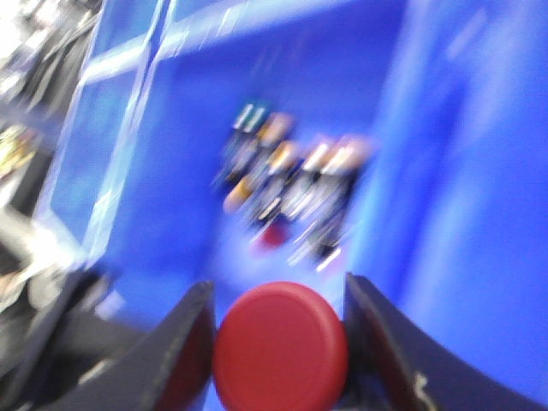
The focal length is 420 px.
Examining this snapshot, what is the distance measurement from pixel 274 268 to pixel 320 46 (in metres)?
0.268

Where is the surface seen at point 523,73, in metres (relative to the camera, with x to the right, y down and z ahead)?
(0.111, -0.054, 0.187)

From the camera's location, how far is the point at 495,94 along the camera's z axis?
0.627 feet

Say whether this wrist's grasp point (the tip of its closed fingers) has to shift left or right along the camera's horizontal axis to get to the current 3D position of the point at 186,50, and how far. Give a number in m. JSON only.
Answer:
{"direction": "left", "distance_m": 0.101}

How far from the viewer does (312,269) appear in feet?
1.551

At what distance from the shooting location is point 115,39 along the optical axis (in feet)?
2.944

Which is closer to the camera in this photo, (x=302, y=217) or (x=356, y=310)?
(x=356, y=310)

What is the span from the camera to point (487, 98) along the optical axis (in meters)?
0.193

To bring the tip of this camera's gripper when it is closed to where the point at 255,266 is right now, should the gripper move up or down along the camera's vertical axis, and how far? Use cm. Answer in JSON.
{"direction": "down", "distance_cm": 6.1}

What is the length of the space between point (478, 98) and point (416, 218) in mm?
72

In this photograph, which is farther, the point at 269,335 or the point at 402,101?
the point at 402,101

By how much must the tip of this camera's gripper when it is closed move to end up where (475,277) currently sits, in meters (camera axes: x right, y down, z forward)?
(0.090, 0.005, 0.077)

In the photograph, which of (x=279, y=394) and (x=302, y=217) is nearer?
(x=279, y=394)

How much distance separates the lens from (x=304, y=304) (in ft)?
0.364

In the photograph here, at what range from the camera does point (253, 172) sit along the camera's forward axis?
0.550 meters

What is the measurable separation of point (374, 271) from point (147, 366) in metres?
0.174

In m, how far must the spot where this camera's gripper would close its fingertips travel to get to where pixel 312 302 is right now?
0.010

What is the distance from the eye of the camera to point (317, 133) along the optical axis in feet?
1.657

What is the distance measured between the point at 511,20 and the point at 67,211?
2.974 ft

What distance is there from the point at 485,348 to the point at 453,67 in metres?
0.151

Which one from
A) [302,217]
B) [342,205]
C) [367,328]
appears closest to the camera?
[367,328]

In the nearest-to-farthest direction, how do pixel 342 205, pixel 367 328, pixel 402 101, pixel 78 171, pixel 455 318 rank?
pixel 367 328 < pixel 455 318 < pixel 402 101 < pixel 342 205 < pixel 78 171

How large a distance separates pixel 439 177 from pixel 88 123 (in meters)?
0.825

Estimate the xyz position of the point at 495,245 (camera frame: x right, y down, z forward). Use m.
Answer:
(0.104, 0.023, 0.198)

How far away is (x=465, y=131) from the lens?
200 millimetres

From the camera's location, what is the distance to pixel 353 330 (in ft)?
0.344

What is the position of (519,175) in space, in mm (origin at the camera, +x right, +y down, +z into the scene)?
(116, -9, 199)
